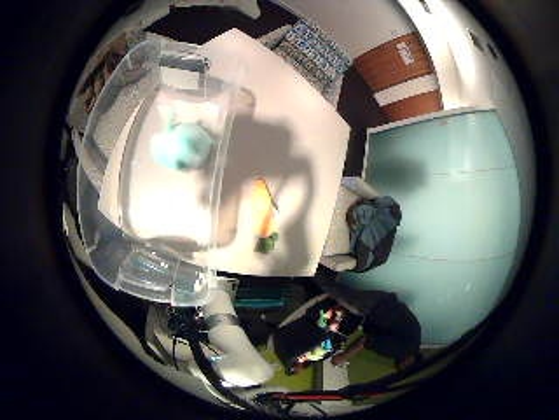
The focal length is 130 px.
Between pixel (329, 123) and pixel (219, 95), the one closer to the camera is pixel (219, 95).
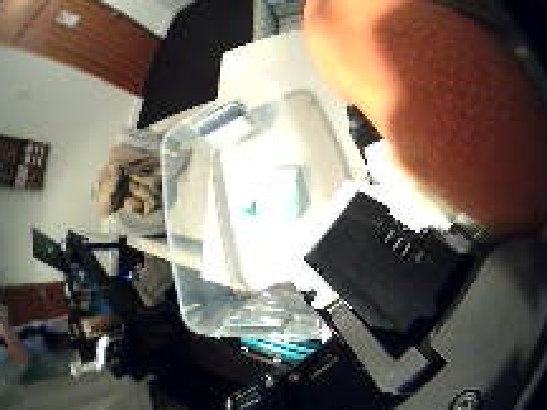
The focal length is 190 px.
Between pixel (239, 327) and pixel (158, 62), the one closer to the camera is pixel (239, 327).
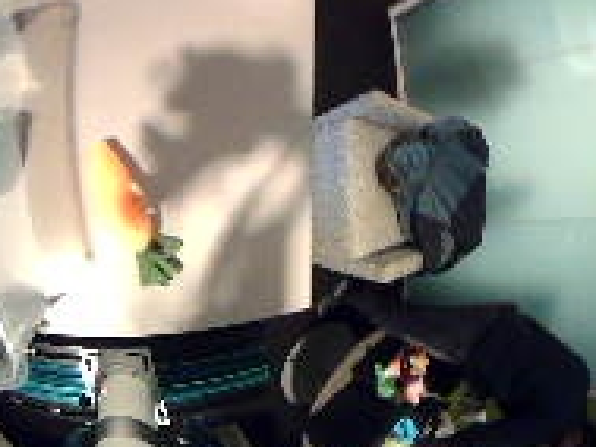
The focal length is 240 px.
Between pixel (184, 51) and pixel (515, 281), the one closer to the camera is pixel (184, 51).
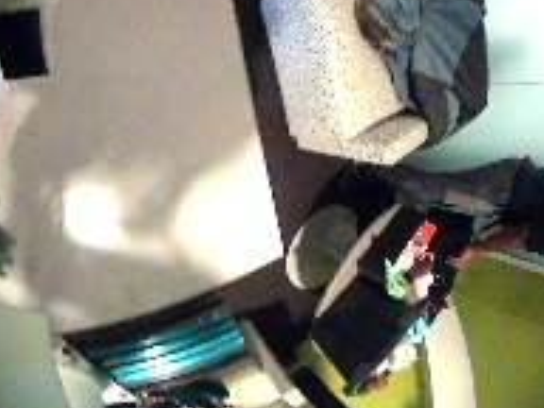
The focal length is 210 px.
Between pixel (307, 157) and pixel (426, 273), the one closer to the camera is pixel (426, 273).
